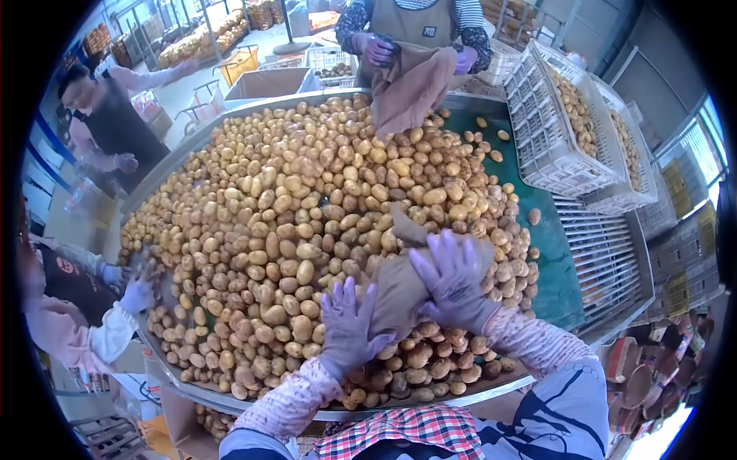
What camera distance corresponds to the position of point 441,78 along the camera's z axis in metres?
0.45

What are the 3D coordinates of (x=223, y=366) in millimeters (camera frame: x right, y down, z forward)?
(-380, 330, 428)

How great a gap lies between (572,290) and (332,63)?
77.28 inches

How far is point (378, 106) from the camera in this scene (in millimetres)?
578

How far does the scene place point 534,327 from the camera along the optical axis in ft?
0.93

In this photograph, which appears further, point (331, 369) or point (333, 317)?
point (333, 317)

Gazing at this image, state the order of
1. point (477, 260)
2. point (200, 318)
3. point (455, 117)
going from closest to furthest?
point (477, 260) → point (200, 318) → point (455, 117)

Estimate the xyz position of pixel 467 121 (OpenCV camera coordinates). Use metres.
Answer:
(0.354, -0.435, 0.787)

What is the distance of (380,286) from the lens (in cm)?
38.3

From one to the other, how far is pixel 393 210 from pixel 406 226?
0.134 feet

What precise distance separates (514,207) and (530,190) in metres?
0.16

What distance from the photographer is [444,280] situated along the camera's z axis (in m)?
0.35

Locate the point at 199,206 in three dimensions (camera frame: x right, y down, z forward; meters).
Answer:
(-0.563, -0.091, 0.592)

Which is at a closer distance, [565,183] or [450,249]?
[450,249]

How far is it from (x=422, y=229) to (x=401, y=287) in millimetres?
121

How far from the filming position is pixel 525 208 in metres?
0.67

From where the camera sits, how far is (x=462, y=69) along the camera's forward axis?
0.43m

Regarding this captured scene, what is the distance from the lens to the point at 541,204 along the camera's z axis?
26.65 inches

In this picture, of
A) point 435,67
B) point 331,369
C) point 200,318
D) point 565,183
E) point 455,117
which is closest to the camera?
point 331,369

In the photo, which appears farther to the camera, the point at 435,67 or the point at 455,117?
the point at 455,117

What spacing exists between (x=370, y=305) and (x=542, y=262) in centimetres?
57.5

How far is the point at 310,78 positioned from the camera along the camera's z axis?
0.87 m

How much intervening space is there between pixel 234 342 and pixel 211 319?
11.9 centimetres
